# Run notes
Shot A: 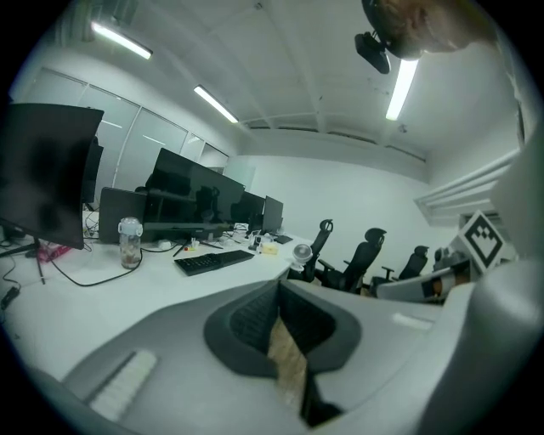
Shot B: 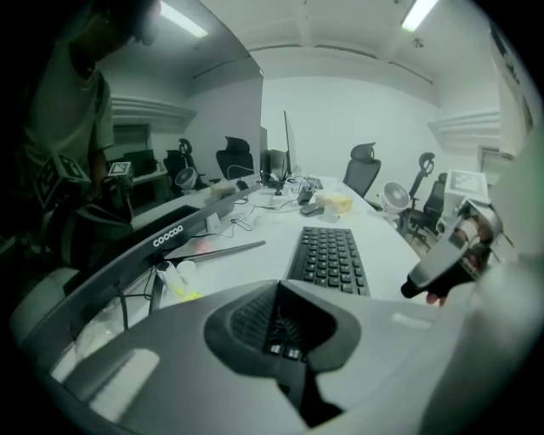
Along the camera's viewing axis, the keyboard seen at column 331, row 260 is 0.22 m out.
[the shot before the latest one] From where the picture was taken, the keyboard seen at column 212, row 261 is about 0.56 m away.
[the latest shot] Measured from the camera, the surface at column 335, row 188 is 0.92 m away.
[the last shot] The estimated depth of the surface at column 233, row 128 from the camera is 0.21 m.
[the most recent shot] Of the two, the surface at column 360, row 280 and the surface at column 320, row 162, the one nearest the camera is the surface at column 360, row 280.
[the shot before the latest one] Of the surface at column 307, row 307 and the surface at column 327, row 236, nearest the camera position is the surface at column 307, row 307.
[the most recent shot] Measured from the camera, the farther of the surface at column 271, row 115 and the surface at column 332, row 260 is the surface at column 271, row 115.
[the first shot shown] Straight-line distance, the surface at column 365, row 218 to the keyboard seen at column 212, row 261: 2.96 m.
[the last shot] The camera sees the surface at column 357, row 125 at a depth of 1.73 m.
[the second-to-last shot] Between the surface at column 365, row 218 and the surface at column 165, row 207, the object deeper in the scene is the surface at column 365, row 218.
